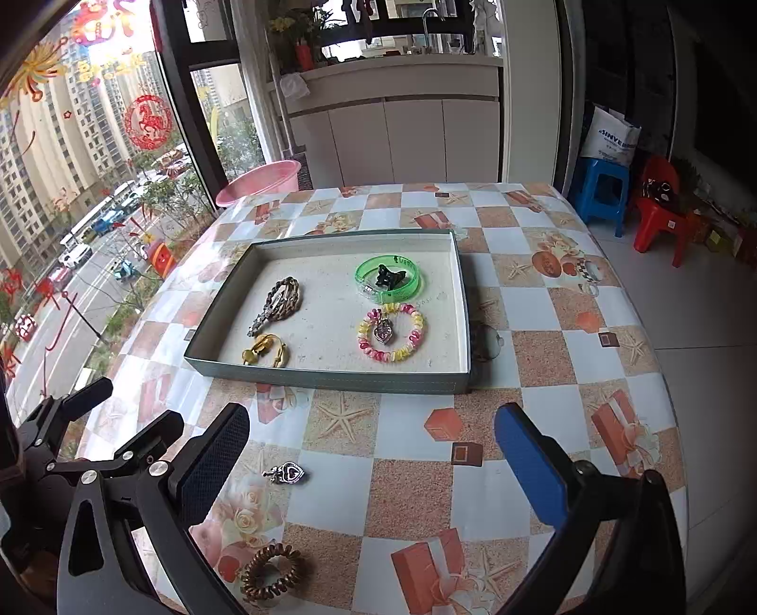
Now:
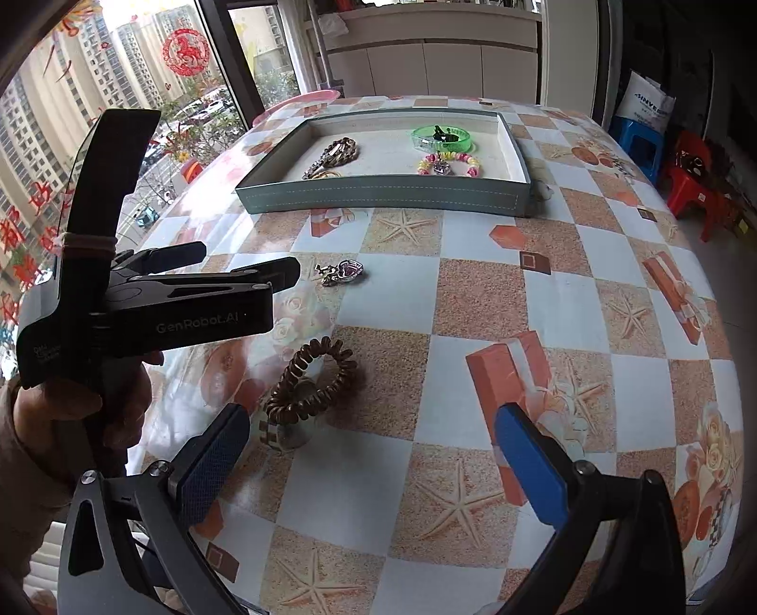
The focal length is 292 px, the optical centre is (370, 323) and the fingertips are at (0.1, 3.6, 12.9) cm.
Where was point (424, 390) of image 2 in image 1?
[357, 579]
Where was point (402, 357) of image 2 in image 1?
[339, 554]
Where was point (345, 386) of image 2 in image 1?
[298, 573]
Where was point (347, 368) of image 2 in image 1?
[296, 565]
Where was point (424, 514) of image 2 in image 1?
out of view
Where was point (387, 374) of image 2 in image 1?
[328, 565]
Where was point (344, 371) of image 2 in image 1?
[294, 567]
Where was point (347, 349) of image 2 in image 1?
[295, 550]
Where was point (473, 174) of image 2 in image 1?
[414, 346]
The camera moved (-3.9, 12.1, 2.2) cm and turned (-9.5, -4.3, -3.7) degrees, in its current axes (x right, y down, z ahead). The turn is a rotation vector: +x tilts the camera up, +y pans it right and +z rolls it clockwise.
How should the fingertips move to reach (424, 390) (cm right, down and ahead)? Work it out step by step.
Match in image 1: (357, 579)
Lens distortion: too large to triangulate
Depth by eye: about 16.0 cm
Right of the camera = (x - centre x) * depth / focal length = (424 - 370) * 16.0 / 292 = 3.0 cm
Down from the camera = (y - centre y) * depth / focal length = (390 - 323) * 16.0 / 292 = 3.7 cm
Offset = (right, down, depth) - fingertips = (3.0, 3.7, 16.0) - (0.1, 3.6, 12.9) = (2.9, 0.1, 3.1) cm
Would closing now pinch that exact spot? no
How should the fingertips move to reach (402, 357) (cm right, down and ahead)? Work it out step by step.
Match in image 1: (339, 554)
Lens distortion: too large to triangulate
Depth by eye: about 17.3 cm
Right of the camera = (x - centre x) * depth / focal length = (402 - 370) * 17.3 / 292 = 1.9 cm
Down from the camera = (y - centre y) * depth / focal length = (357 - 323) * 17.3 / 292 = 2.0 cm
Offset = (right, down, depth) - fingertips = (1.9, 2.0, 17.3) - (0.1, 3.6, 12.9) = (1.8, -1.6, 4.4) cm
Would closing now pinch that exact spot? no
